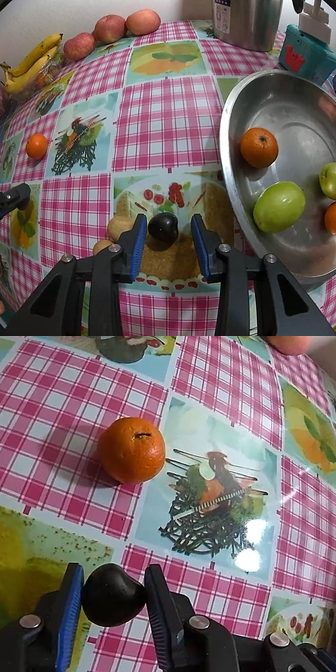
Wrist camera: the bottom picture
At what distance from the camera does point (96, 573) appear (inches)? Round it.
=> About 4 inches from the camera.
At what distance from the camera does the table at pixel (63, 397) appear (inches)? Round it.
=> About 6 inches from the camera.
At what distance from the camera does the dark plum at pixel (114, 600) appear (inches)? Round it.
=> About 4 inches from the camera.
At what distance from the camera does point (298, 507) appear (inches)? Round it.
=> About 9 inches from the camera.
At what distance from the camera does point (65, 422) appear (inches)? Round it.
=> About 6 inches from the camera.
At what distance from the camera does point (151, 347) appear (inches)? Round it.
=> About 8 inches from the camera.
